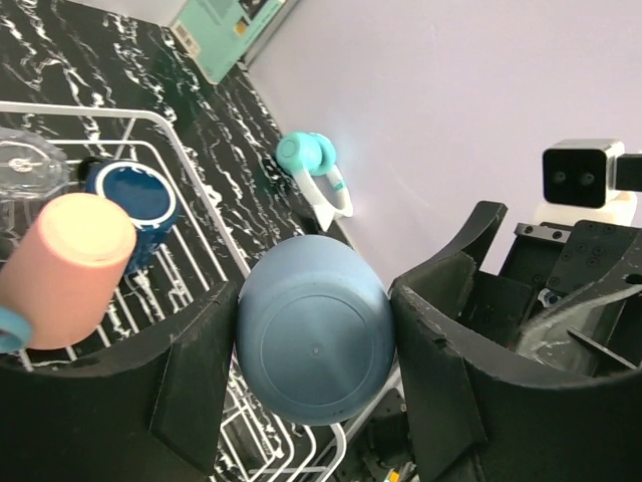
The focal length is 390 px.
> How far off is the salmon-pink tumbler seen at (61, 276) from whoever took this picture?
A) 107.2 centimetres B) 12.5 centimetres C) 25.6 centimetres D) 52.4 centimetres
C)
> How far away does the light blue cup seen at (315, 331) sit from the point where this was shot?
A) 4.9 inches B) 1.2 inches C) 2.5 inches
A)
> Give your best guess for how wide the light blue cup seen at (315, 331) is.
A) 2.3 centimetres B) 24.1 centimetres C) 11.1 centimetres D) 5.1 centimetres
D)
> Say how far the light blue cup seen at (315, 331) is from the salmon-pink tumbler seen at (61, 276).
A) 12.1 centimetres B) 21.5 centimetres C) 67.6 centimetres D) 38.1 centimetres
B)
